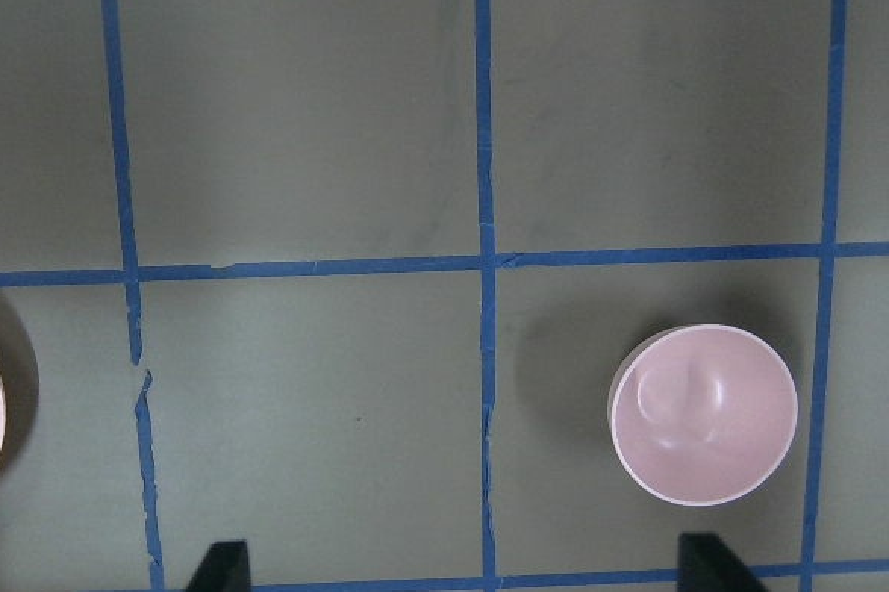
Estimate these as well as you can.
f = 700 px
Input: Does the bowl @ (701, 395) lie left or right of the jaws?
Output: Looks like right.
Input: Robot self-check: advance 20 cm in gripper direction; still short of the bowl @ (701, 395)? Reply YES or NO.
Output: YES
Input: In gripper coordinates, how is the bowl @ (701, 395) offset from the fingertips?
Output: The gripper should go 19.2 cm to the right, 4.4 cm down and 33.2 cm forward.
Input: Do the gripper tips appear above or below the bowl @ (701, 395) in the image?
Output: The gripper tips appear below the bowl @ (701, 395) in the image.
